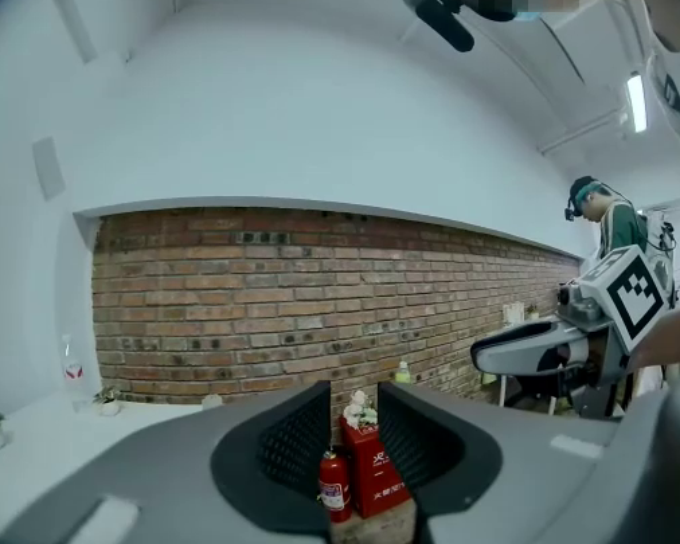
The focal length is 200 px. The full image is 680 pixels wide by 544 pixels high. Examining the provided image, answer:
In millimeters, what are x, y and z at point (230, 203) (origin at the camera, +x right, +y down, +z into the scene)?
(-402, -254, 692)

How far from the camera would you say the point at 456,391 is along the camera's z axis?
999 millimetres

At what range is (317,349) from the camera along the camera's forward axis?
80.0 cm

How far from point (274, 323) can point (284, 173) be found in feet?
1.843

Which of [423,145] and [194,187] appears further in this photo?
[423,145]

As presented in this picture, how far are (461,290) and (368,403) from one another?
0.832 meters

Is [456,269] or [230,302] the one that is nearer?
[230,302]

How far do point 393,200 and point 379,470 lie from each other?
115.0 cm

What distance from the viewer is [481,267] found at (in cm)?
118.1

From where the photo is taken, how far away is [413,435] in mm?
70

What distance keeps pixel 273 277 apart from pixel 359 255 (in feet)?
1.258

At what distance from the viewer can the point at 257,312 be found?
0.752 m

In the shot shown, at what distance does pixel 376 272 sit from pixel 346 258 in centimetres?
16.1

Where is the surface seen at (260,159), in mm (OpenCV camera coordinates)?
(-293, -413, 678)

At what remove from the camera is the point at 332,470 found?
1.934 feet

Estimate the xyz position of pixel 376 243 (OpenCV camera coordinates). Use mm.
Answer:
(174, -135, 948)

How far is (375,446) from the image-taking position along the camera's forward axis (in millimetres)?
613

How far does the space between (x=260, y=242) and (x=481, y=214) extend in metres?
1.199

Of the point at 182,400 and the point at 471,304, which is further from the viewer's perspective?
the point at 471,304

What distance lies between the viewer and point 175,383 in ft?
2.000

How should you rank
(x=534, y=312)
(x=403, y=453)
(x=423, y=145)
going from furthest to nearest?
(x=534, y=312), (x=423, y=145), (x=403, y=453)

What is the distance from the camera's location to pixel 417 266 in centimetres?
100.6

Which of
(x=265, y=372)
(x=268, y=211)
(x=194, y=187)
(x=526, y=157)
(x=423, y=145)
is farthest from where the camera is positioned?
(x=526, y=157)
